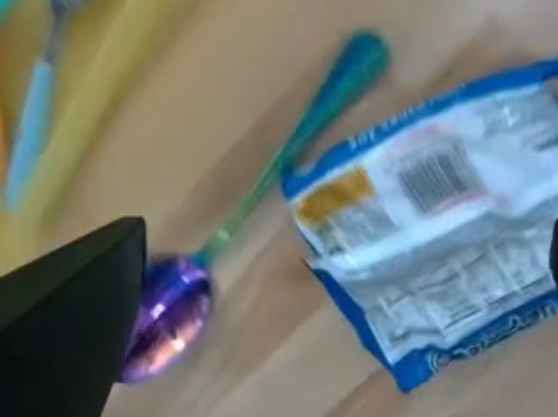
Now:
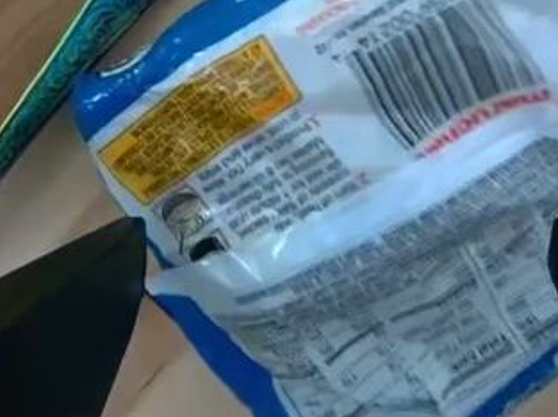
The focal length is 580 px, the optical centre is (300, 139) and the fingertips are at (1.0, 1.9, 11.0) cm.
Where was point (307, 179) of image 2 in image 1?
[379, 224]
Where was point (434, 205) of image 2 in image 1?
[433, 239]
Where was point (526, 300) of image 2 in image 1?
[489, 286]
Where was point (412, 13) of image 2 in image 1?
[424, 156]
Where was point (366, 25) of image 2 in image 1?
[404, 161]
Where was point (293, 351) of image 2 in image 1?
[373, 300]
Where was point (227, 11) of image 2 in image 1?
[345, 152]
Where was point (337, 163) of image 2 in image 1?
[391, 219]
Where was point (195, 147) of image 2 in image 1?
[331, 207]
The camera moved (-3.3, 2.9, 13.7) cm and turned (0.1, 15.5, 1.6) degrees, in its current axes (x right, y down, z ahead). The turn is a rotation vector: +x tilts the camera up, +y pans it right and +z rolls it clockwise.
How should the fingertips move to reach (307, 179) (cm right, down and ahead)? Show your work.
Match in image 1: (379, 224)
Lens distortion: small
With the camera's turn undone = (379, 224) rotated by (-0.1, -15.5, -1.6) degrees = (224, 225)
Shift in x = 224 − 307 = -83 px
Pixels from centre = 224 − 300 = -76 px
Depth = (focal length × move right − pixels from centre × move ahead) / shift = (580 × (-3.3) − (-76) × 13.7) / (-83) = (-1914 − (-1041.2)) / (-83) = -872.8 / (-83) = 10.5 cm
Right of the camera = (x − centre x) × depth / focal length = (307 − 300) × 10.5 / 580 = 0.1 cm
Down from the camera = (y − centre y) × depth / focal length = (179 − 139) × 10.5 / 580 = 0.7 cm
From the fingertips = (right, down, depth) − fingertips = (0.1, 0.7, 10.5) − (1.0, 1.9, 11.0) = (-0.9, -1.2, -0.5) cm
If I closed now, would that point be between the fingertips? maybe
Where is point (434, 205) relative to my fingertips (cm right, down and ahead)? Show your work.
Match in image 1: (433, 239)
Lens distortion: small
With the camera's turn undone = (433, 239) rotated by (-0.1, -15.5, -1.6) degrees = (277, 236)
Shift in x = 277 − 434 = -157 px
Pixels from centre = 277 − 300 = -23 px
Depth = (focal length × move right − pixels from centre × move ahead) / shift = (580 × (-3.3) − (-23) × 13.7) / (-157) = (-1914 − (-315.1)) / (-157) = -1598.9 / (-157) = 10.2 cm
Right of the camera = (x − centre x) × depth / focal length = (434 − 300) × 10.2 / 580 = 2.4 cm
Down from the camera = (y − centre y) × depth / focal length = (205 − 139) × 10.2 / 580 = 1.2 cm
From the fingertips = (right, down, depth) − fingertips = (2.4, 1.2, 10.2) − (1.0, 1.9, 11.0) = (1.4, -0.7, -0.8) cm
If I closed now, would that point be between the fingertips? yes
